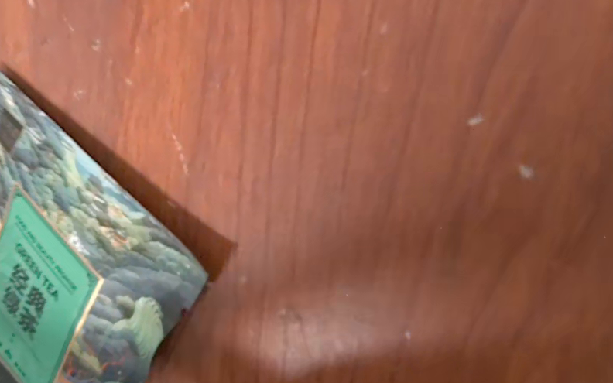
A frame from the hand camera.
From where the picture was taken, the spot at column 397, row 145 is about 9.7 centimetres away.
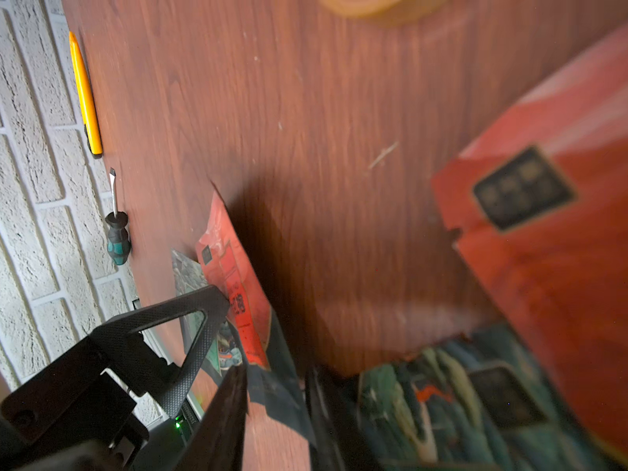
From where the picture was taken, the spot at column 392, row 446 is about 7.8 centimetres away.
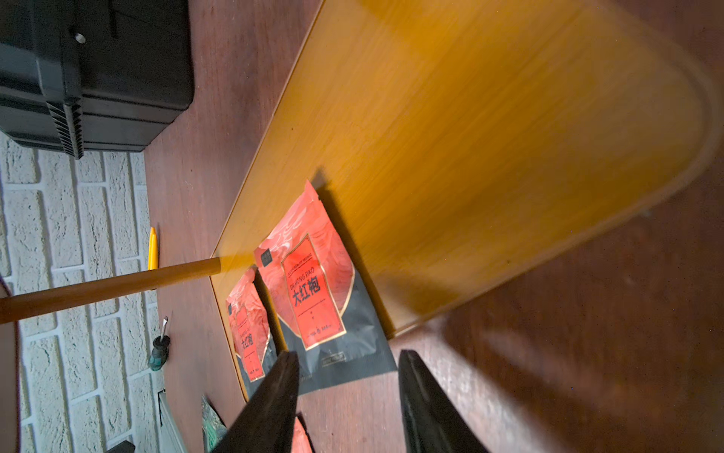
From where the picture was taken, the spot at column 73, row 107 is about 24.7 centimetres away.
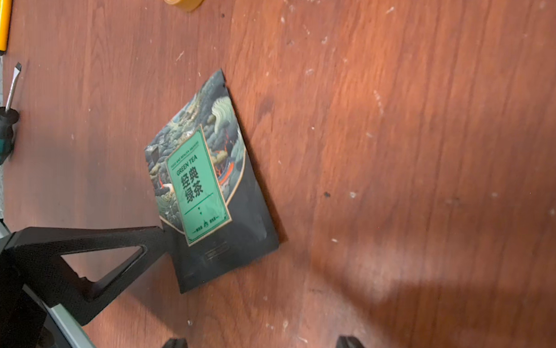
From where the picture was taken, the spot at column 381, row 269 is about 10.6 centimetres away.
